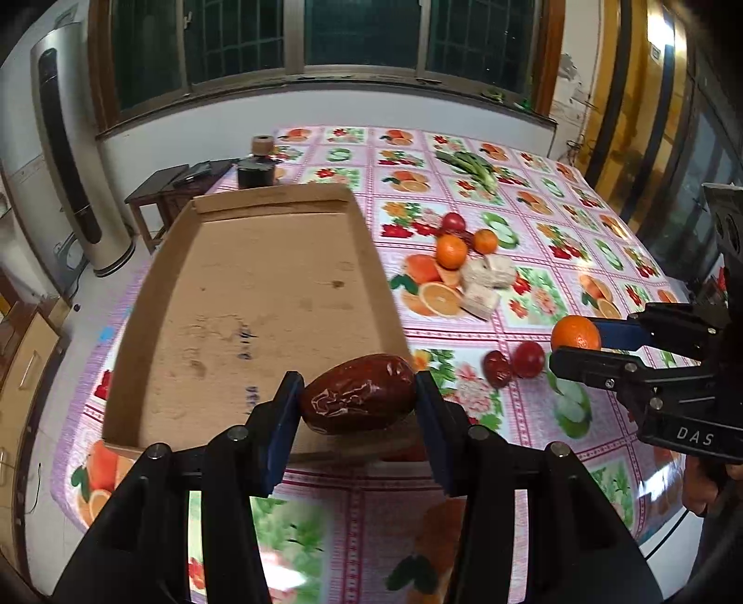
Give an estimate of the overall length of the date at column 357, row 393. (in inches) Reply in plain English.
Measured along its longest side, the date at column 357, row 393 is about 1.8 inches.
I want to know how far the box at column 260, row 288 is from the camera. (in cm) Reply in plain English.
The range from the camera to the box at column 260, row 288 is 25.3 centimeters.
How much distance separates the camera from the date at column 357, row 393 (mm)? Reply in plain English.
In this image, the depth of the date at column 357, row 393 is roughly 101 millimeters.
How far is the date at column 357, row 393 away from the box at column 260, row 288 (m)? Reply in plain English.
Between the date at column 357, row 393 and the box at column 260, row 288, the distance is 0.182 meters.
